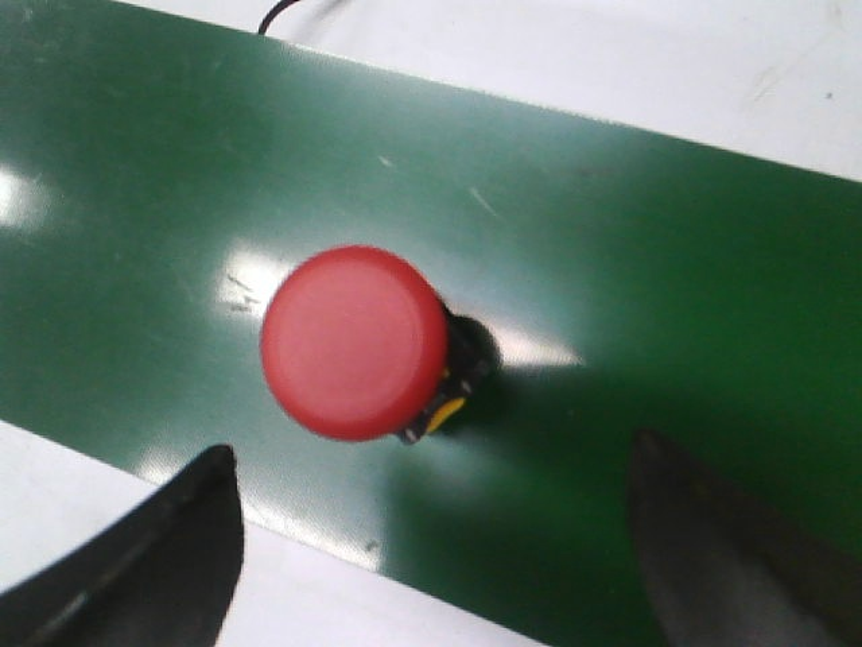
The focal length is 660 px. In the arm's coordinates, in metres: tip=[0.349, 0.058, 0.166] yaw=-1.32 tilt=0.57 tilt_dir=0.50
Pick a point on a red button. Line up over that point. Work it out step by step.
Red button: pixel (354, 324)
Going straight down, the gripper lands at: (483, 467)
Offset right in the image: about -0.012 m
Offset up in the image: about 0.027 m
Image right, in the arm's axes = (cos(yaw), sin(yaw)) = (cos(-1.32), sin(-1.32)) = (0.248, -0.969)
Image up, in the arm's axes = (-sin(yaw), cos(yaw)) = (0.969, 0.248)
Move = offset right * image right + offset up * image up = -0.012 * (0.248, -0.969) + 0.027 * (0.969, 0.248) = (0.023, 0.018) m
Target = tip + move = (0.349, 0.058) + (0.023, 0.018) = (0.372, 0.076) m
Distance to move = sqrt(0.023^2 + 0.018^2) = 0.029 m
Already lined up (within 0.02 m)? 0.029 >= 0.02, so no
